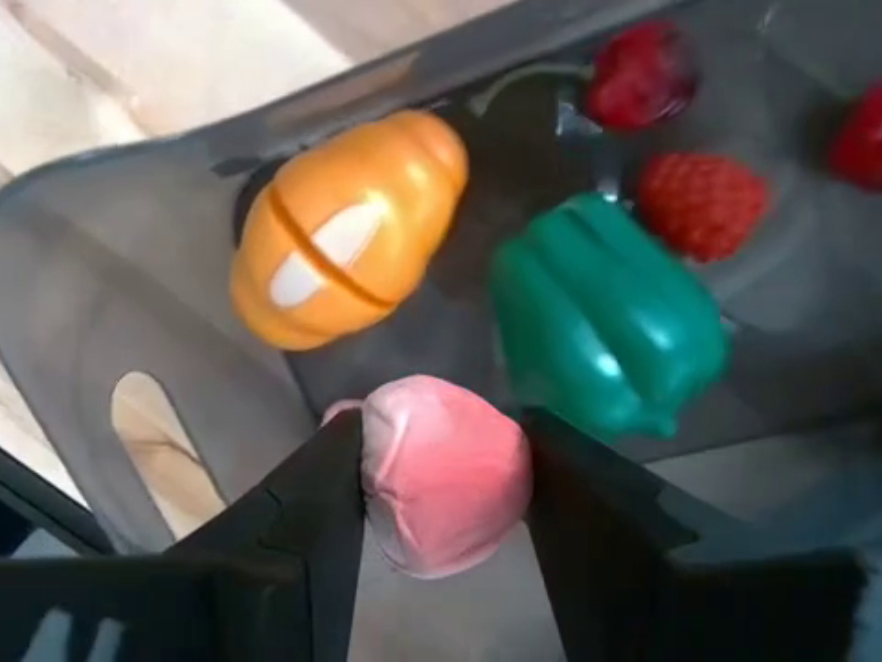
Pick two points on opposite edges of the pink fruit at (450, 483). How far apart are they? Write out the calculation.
Physical span ≈ 3.2 cm
Edge pixels: (401, 378), (485, 558)
Span in the image = √((485 − 401)² + (558 − 378)²) = 199 px
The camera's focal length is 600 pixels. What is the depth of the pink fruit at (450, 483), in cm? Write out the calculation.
Distance = focal length × physical span / span in the image = 600 × 3.2 / 199 = 9.6 cm
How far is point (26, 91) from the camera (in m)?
0.165
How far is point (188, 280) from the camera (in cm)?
17.4
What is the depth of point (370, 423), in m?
0.098
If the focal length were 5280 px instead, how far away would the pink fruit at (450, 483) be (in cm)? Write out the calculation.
Distance = focal length × physical span / span in the image = 5280 × 3.2 / 199 = 84.9 cm
